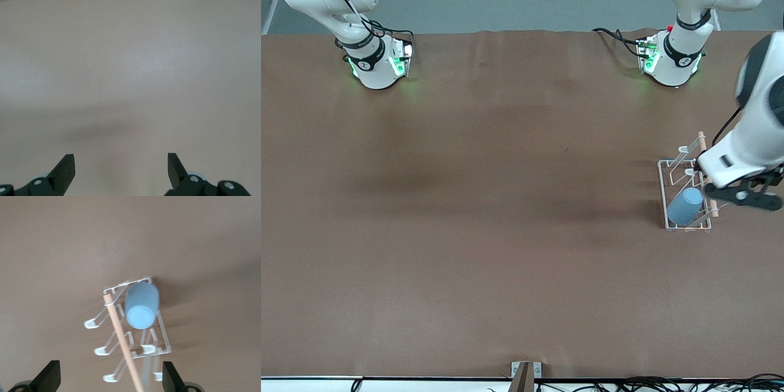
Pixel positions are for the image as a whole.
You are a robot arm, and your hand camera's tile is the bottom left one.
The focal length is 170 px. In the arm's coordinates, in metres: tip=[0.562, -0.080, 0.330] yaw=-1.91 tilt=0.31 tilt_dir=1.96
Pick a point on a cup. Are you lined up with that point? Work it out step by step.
Cup: at (142, 306)
Spot straight below the gripper: (138, 312)
Offset right in the image ~ 0.008 m
Offset up in the image ~ 0.013 m
Image right, in the arm's axes = (cos(yaw), sin(yaw)) = (cos(-1.91), sin(-1.91)) = (-0.333, -0.943)
Image up, in the arm's axes = (-sin(yaw), cos(yaw)) = (0.943, -0.333)
Move = offset right * image right + offset up * image up = 0.008 * (-0.333, -0.943) + 0.013 * (0.943, -0.333) = (0.010, -0.012) m
Target = tip + move = (0.562, -0.080) + (0.010, -0.012) = (0.572, -0.092) m
Length of the move = sqrt(0.010**2 + (-0.012)**2) = 0.016 m
Lined up (within 0.02 m)? 0.016 < 0.02, so yes
